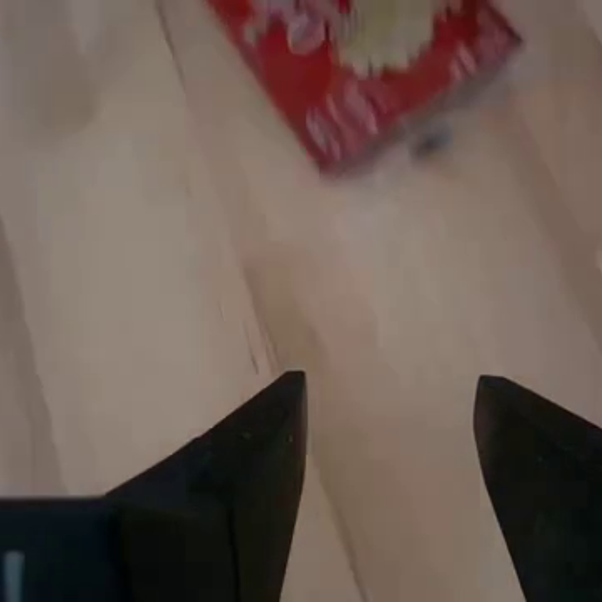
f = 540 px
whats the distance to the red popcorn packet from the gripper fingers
Around 6.7 inches, I'd say.

